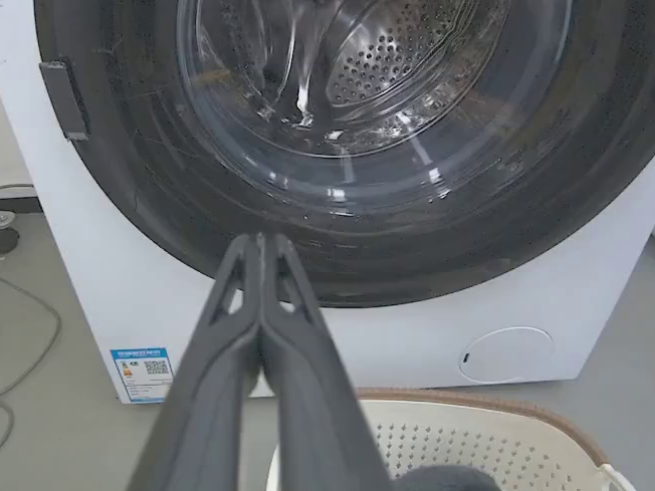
How far is the door at x=116, y=52 from where the picture was taken?
(1) 215 mm
(2) 136 mm
(3) 341 mm
(4) 86 mm
3
Which is at less depth: pixel x=398, y=419 or pixel x=278, y=108?
(1) pixel x=278, y=108
(2) pixel x=398, y=419
1
What distance is there between pixel x=79, y=380 and pixel x=278, y=108?
(1) 526 mm
(2) 231 mm
(3) 349 mm
(4) 794 mm
1
